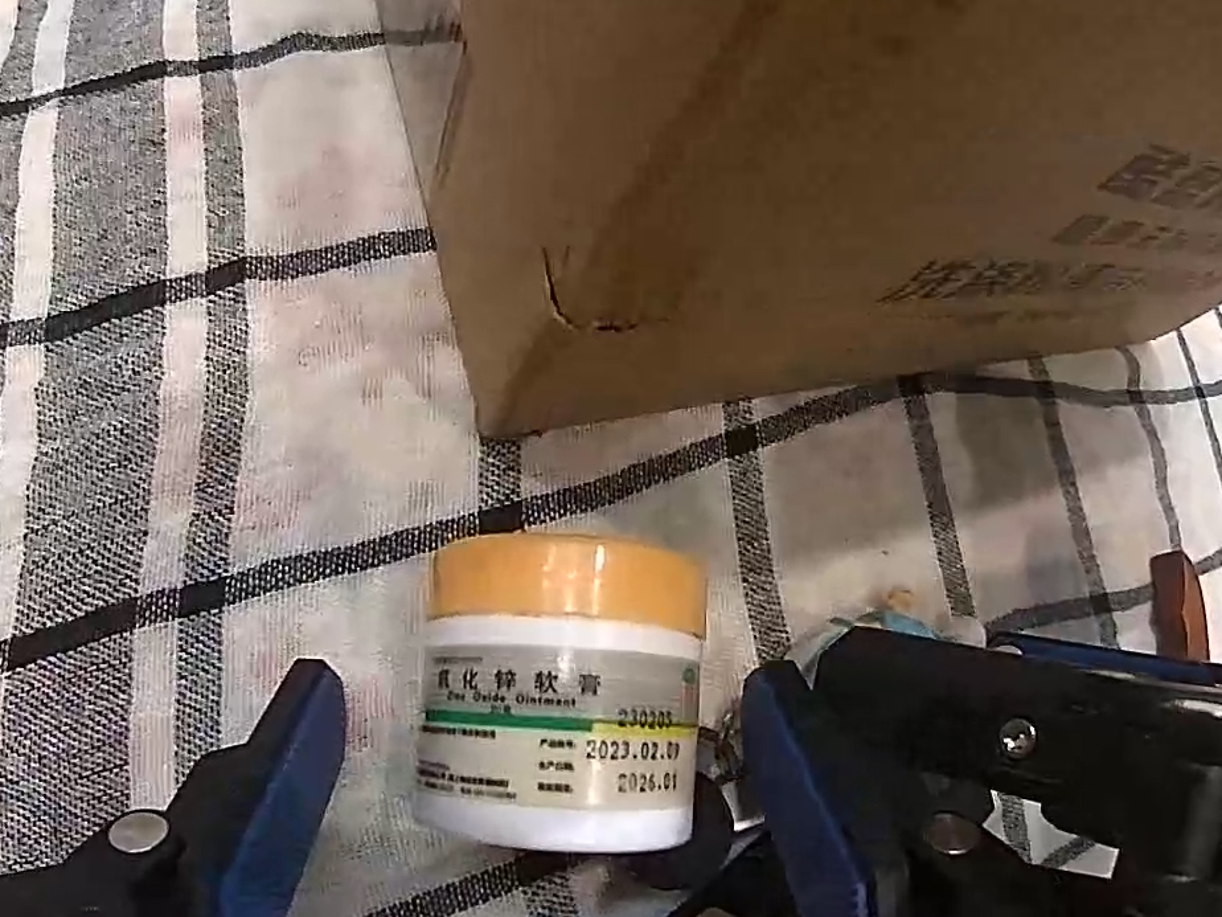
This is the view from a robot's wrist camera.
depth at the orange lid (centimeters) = 10
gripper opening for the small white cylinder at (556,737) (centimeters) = 4
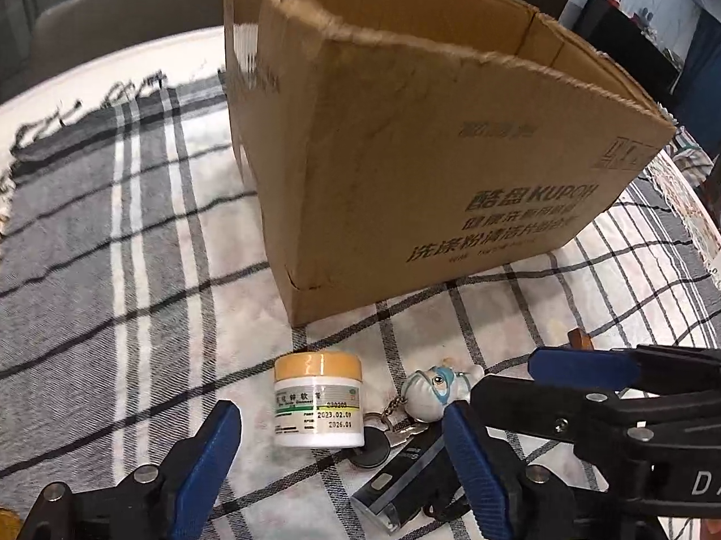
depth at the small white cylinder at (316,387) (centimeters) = 14
